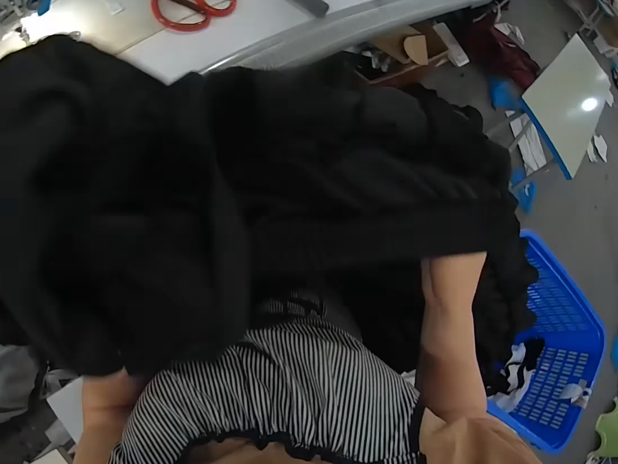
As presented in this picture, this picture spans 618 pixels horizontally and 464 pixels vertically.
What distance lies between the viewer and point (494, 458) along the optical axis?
0.537ft

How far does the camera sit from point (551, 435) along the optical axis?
0.86 meters

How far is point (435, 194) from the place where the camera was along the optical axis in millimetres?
234

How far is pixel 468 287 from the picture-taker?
0.899 feet

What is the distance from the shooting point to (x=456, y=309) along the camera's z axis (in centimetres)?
27.9

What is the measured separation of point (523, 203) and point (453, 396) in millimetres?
1437

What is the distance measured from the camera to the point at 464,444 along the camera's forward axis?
0.594ft

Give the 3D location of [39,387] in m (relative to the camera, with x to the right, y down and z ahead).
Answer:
(-0.891, 0.513, 0.813)

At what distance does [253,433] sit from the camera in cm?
17.5

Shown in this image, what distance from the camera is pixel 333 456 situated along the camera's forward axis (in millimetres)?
169

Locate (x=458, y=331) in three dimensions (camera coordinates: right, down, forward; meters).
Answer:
(0.141, 0.087, 0.290)

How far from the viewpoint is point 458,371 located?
296 millimetres

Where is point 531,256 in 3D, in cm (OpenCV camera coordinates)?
(71.4, 5.8, 93.4)
